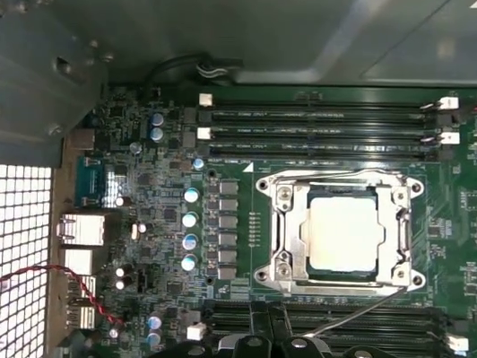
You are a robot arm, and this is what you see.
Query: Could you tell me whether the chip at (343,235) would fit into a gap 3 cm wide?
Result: No
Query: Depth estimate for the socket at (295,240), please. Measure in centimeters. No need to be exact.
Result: 21 cm
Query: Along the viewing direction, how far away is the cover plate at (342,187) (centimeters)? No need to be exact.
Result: 22 cm
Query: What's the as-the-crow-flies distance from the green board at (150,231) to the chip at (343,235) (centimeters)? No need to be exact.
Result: 12 cm
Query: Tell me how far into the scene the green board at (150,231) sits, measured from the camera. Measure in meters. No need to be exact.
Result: 0.22 m
